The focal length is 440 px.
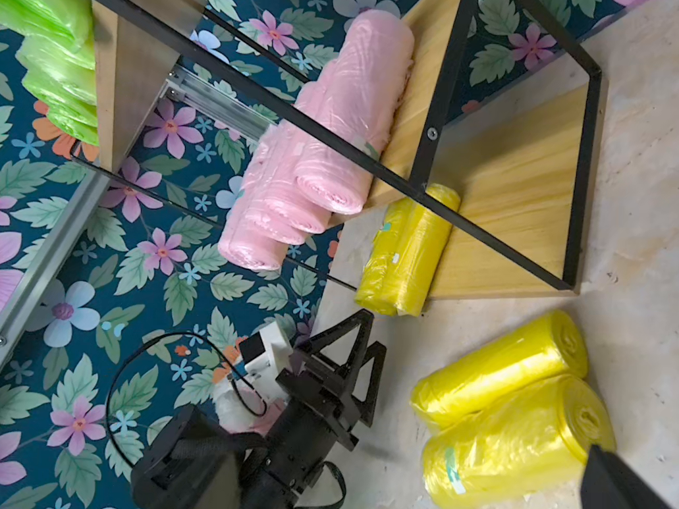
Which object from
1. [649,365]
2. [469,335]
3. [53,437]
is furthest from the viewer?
[53,437]

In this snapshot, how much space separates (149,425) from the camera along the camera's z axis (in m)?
0.718

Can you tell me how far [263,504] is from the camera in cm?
36.9

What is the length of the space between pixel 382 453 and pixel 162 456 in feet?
0.724

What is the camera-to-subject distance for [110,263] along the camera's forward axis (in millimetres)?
719

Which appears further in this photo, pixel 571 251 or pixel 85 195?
pixel 85 195

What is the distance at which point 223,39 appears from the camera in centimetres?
69.4

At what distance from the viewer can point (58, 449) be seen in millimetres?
666

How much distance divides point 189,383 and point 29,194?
343 mm

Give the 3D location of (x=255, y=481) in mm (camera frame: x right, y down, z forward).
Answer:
(-63, 168, 377)

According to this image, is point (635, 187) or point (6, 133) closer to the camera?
point (635, 187)

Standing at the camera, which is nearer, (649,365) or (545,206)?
(649,365)

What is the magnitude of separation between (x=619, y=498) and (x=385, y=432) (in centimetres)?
42.9

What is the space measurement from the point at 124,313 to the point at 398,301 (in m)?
0.462

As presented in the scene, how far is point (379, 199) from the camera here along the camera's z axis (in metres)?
0.290

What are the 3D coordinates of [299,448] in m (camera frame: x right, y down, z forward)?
(-0.029, 0.150, 0.387)

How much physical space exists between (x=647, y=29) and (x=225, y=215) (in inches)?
26.18

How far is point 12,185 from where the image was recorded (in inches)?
26.75

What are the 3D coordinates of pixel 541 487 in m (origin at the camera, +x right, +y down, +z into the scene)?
(0.130, 0.137, 0.275)

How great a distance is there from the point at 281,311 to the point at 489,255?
48.9 cm

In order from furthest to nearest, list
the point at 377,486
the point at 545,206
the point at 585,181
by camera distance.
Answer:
the point at 377,486, the point at 545,206, the point at 585,181

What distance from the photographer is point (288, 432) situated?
392mm

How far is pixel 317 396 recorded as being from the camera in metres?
0.397
